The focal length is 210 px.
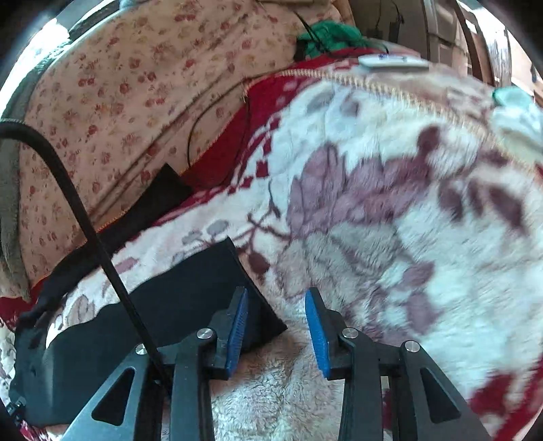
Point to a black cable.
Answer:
(68, 190)

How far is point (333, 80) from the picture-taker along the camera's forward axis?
198mm

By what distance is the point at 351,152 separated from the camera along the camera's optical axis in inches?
6.08

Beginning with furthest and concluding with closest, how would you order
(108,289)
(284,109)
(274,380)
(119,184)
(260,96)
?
(119,184) → (260,96) → (284,109) → (108,289) → (274,380)

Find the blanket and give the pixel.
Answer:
(373,221)

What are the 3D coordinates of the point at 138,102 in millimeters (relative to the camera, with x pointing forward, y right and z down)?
(290, -276, -282)

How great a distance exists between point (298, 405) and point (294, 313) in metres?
0.068

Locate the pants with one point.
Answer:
(170, 305)

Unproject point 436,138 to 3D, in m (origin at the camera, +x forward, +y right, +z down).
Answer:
(0.100, 0.114, -0.072)

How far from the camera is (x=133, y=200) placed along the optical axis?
334 mm

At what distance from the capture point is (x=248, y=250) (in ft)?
0.638

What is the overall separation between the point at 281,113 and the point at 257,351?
0.854 ft

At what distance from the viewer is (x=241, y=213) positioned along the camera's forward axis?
0.788 feet

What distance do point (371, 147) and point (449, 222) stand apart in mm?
84

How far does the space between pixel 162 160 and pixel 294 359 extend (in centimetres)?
37.3

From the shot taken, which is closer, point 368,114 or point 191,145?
point 368,114

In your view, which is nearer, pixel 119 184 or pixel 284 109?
pixel 284 109

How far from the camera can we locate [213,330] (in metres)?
0.078

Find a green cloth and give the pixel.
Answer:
(333,37)

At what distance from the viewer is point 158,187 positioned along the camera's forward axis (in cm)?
30.6

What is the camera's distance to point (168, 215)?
0.894 ft
